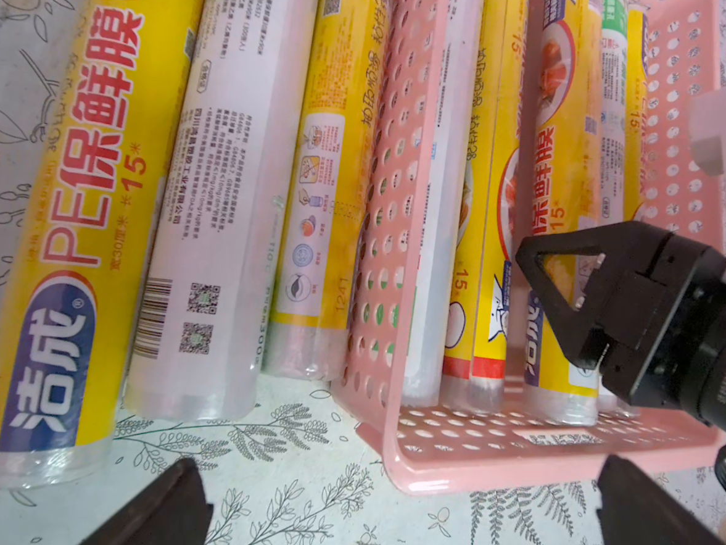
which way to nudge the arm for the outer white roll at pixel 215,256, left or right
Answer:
left
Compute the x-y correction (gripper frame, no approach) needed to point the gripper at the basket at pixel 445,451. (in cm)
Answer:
right 1.5 cm, then down 6.6 cm
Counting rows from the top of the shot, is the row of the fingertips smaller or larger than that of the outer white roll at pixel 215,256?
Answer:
larger
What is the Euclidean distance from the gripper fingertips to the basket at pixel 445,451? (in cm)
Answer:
8.6 cm
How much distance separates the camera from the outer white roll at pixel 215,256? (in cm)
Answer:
15.7 cm
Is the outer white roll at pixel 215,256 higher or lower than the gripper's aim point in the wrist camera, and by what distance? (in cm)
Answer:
up 1.1 cm
